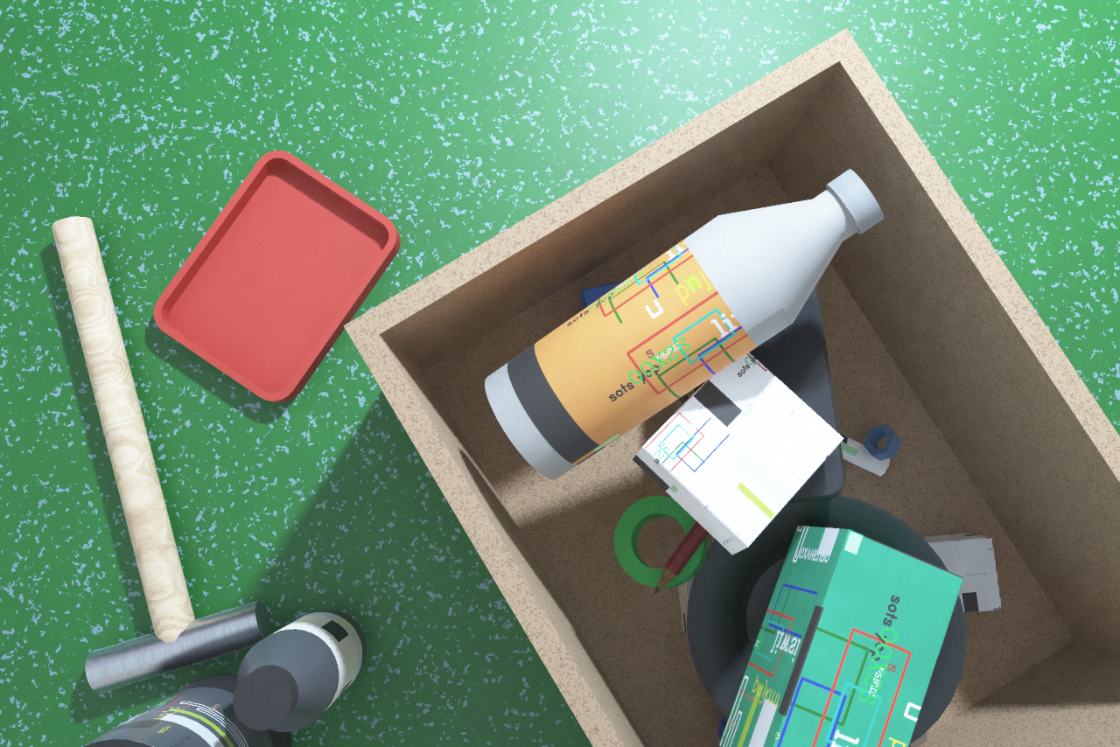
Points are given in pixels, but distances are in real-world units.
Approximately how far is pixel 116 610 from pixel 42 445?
0.121 metres

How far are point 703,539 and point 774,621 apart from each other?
0.060 meters

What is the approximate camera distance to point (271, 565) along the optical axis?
0.628 metres

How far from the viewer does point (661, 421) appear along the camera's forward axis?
0.637 metres

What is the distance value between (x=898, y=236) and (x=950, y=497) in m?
0.198

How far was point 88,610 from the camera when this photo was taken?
2.049 feet

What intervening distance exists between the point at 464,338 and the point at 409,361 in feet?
0.187

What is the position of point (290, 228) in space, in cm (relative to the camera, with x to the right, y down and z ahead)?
(-18.4, -9.9, 64.9)

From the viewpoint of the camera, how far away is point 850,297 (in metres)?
0.647

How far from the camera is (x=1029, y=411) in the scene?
512 millimetres

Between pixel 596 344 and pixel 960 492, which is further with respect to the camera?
pixel 960 492

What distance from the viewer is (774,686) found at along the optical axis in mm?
471

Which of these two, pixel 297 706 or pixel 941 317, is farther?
pixel 941 317

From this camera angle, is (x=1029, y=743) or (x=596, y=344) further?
(x=1029, y=743)

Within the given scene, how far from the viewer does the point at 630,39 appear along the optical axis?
0.669 metres

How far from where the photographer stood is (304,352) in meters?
0.641

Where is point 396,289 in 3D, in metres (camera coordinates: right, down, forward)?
(-0.111, -0.058, 0.649)

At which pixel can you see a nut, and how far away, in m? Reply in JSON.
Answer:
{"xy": [875, 439], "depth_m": 0.620}
